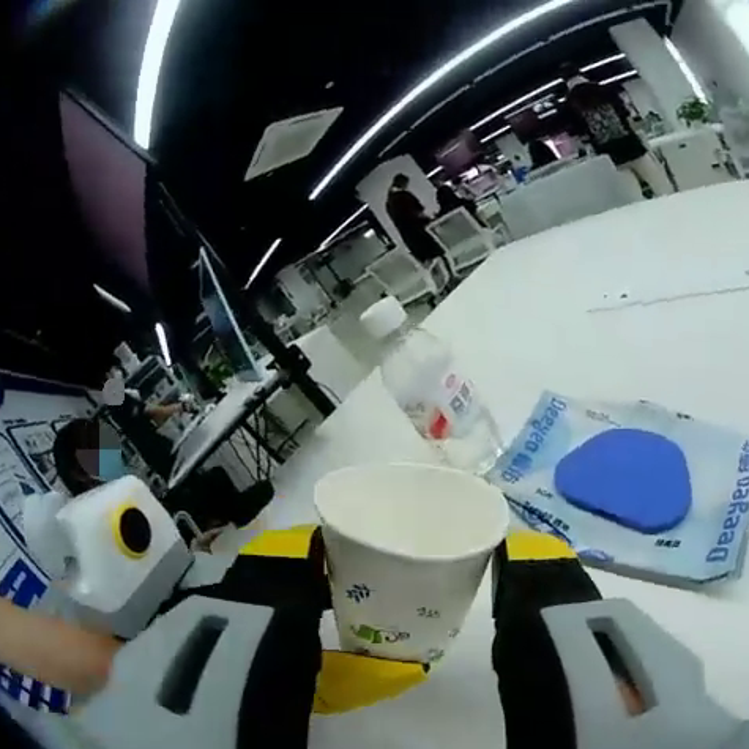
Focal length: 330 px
Down or up in the picture: which way must the white paper cup go to end up at the bottle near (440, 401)? Answer in JSON. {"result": "up"}
For the white paper cup to reach the bottle, which depth direction relative to the camera is needed: farther or closer? Answer in JSON. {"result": "farther"}
Is the bottle narrow enough to fit between gripper fingers that open to 5 in? Answer in JSON. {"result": true}
